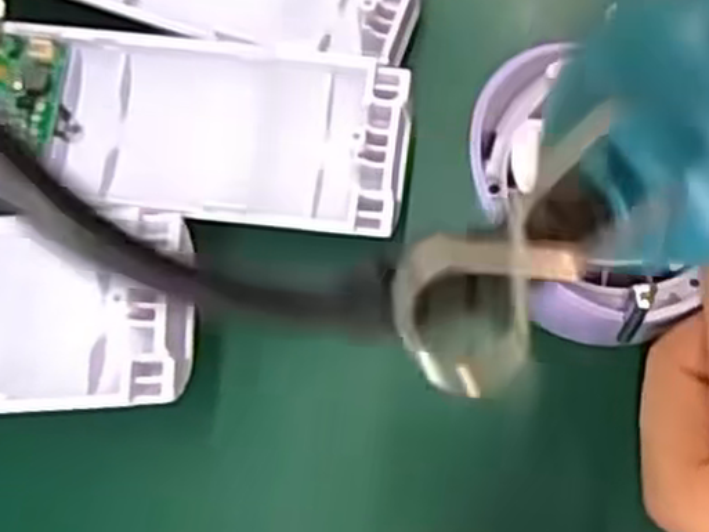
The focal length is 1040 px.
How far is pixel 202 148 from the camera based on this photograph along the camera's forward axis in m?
0.250

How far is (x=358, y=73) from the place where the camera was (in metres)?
0.243

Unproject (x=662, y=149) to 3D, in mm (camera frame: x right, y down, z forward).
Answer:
(36, -13, 116)

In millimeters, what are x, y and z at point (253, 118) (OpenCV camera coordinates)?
(-23, -35, 251)

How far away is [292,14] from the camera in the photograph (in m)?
0.270

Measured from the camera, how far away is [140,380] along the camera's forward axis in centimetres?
22.0

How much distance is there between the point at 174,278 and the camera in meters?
0.227

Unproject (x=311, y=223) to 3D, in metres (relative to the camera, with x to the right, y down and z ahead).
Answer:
(-0.009, -0.010, 0.235)

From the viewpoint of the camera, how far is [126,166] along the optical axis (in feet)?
0.821

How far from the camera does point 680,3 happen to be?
0.410 feet

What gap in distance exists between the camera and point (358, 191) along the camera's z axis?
0.236 meters

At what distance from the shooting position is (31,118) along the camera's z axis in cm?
24.8
